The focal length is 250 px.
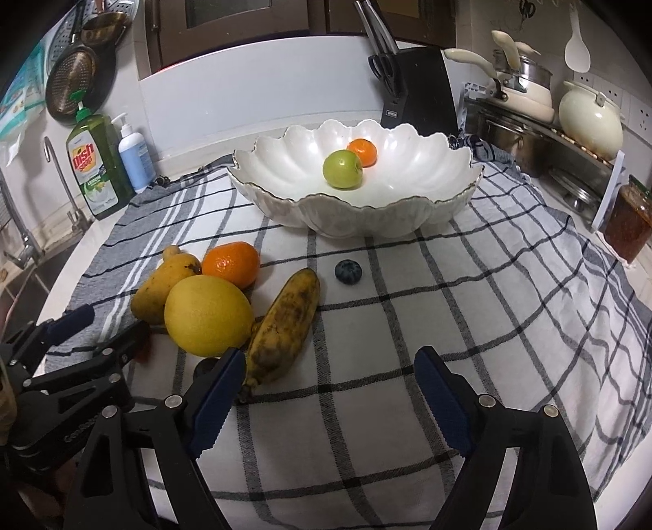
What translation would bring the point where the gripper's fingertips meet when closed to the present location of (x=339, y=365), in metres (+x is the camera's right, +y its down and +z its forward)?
(0.005, 0.018, 0.026)

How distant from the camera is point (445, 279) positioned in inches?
7.85

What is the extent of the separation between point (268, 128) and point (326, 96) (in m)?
0.141

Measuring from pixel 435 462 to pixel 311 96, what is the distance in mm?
593

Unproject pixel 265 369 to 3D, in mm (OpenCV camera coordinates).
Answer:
(-36, 50, 132)

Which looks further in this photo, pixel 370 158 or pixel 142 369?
pixel 370 158

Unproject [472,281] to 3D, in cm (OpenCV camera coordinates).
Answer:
(12.6, 0.1, 19.7)

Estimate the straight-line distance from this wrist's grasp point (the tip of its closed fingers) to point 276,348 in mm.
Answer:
34

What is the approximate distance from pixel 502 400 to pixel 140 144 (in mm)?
638

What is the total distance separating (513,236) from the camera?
0.785ft

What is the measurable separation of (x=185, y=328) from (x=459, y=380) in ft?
0.469

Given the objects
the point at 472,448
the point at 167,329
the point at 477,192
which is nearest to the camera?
the point at 472,448

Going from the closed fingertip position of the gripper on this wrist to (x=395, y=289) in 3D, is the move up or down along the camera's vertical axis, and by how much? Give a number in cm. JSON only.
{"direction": "up", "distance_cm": 2.9}

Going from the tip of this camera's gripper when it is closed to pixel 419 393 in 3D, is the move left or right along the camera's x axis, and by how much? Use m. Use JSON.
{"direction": "right", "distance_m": 0.054}

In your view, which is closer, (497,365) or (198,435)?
(198,435)

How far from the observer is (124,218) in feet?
1.055

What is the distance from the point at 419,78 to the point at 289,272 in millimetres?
429

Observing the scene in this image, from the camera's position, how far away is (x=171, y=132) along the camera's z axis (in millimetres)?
392

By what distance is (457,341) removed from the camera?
159 millimetres

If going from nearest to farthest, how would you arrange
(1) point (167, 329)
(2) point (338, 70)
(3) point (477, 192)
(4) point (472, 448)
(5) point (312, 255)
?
(4) point (472, 448)
(1) point (167, 329)
(5) point (312, 255)
(3) point (477, 192)
(2) point (338, 70)

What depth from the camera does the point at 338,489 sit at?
10.1 centimetres

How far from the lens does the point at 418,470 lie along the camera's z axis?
4.10 inches

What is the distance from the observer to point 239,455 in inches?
4.51

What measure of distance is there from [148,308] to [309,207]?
0.490 ft

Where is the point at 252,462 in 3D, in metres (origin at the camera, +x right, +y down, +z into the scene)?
(-0.044, 0.104, 0.112)

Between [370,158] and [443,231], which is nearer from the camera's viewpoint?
[443,231]

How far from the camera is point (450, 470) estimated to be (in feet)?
0.331
